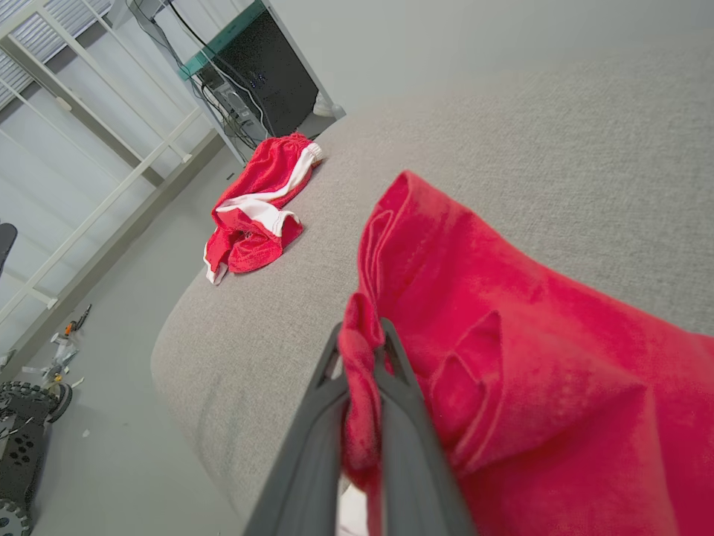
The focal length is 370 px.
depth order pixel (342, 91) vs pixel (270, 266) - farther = pixel (342, 91)
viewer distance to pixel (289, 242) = 37.6 cm
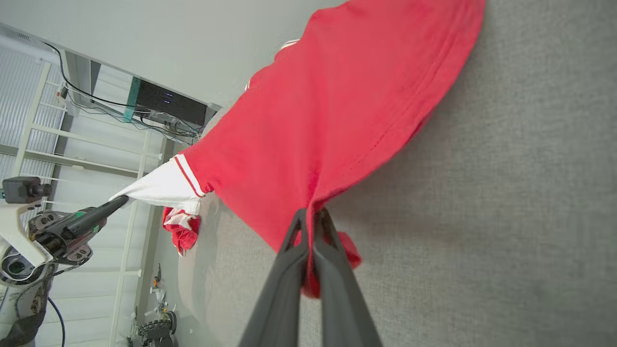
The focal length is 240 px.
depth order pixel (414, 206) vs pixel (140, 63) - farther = pixel (140, 63)
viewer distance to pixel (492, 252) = 12.9 cm
